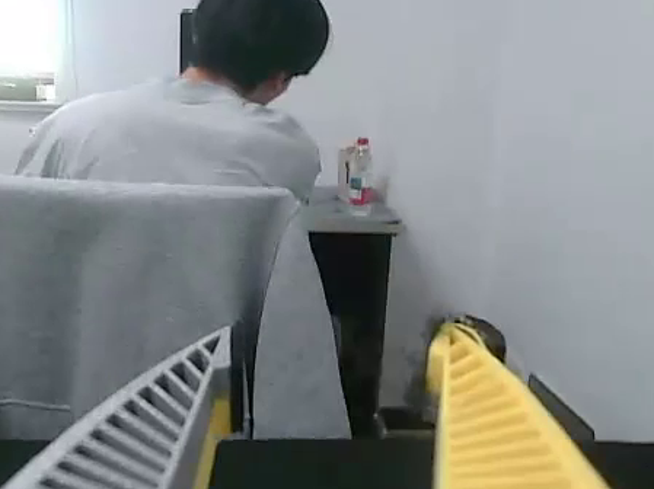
the point at [394, 160] depth (from camera) (feet): 9.0
the point at [587, 390] depth (from camera) (feet): 5.4
the point at [578, 56] depth (from camera) (feet): 5.4
the point at [98, 22] depth (from camera) (feet): 7.9
the point at [54, 79] depth (from camera) (feet): 8.1
the point at [568, 125] depth (from camera) (feet): 5.6
